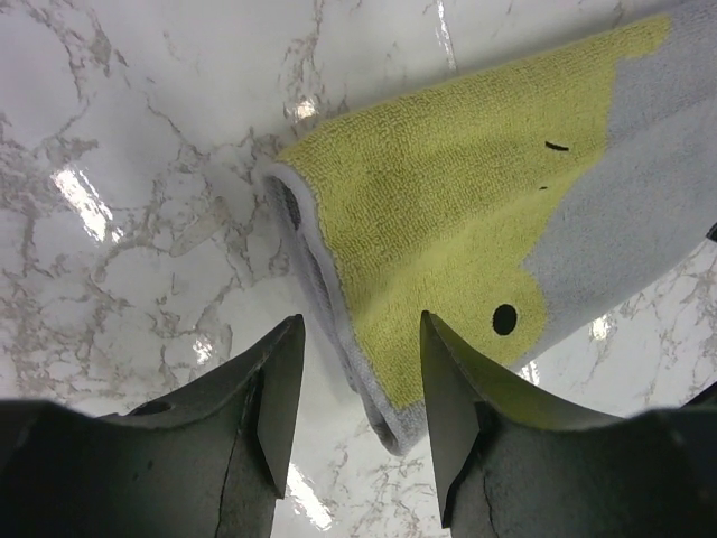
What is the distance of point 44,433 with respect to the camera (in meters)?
0.04

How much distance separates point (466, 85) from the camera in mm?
154

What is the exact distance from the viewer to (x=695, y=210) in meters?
0.23

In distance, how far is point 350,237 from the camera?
0.14 m

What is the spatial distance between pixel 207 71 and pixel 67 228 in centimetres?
6.6

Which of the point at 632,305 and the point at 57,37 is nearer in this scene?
the point at 57,37

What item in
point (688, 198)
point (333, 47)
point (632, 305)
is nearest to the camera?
point (333, 47)

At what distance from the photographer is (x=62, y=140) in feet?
0.42

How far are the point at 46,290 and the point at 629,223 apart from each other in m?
0.24

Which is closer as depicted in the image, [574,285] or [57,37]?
[57,37]

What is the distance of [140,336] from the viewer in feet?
0.52

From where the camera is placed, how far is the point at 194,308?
162 mm

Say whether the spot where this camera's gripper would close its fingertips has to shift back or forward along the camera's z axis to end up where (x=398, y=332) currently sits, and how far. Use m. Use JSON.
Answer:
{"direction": "forward", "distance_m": 0.020}

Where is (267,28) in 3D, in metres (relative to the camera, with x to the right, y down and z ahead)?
(-0.031, -0.077, 0.139)

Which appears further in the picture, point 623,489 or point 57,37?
point 57,37

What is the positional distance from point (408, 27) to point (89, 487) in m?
0.16

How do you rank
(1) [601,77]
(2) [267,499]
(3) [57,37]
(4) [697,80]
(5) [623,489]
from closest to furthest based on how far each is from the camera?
(5) [623,489]
(2) [267,499]
(3) [57,37]
(1) [601,77]
(4) [697,80]

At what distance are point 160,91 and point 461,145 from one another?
0.10 meters

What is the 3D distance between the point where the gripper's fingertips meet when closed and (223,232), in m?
0.06

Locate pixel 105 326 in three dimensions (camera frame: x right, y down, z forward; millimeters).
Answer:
(-90, 19, 151)

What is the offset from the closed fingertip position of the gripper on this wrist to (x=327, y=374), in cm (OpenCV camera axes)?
(-1.5, 2.8, 4.7)

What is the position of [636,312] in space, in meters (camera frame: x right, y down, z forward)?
(0.172, 0.026, 0.275)

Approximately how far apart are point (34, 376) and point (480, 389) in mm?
149

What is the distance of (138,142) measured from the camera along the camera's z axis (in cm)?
13.6

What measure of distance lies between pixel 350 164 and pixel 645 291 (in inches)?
8.96

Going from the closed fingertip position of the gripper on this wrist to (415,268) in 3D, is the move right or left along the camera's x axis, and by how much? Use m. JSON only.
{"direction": "right", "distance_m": 0.021}

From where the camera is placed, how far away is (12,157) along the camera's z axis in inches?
4.91
